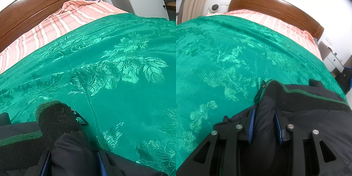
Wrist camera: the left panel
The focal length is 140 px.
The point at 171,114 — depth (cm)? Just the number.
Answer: 11.6
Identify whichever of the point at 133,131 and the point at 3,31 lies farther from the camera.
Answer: point at 3,31
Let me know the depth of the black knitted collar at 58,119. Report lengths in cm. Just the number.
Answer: 12.3
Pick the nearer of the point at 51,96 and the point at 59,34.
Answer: point at 51,96
